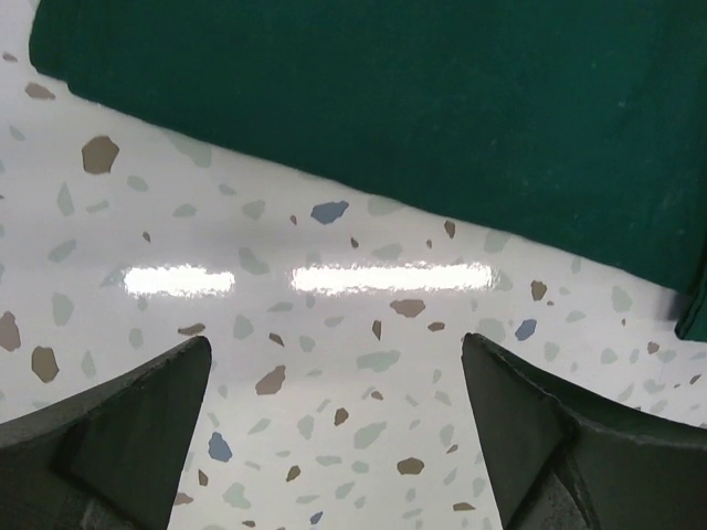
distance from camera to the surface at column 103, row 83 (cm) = 19
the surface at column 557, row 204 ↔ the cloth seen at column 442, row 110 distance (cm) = 9
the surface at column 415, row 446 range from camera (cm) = 28
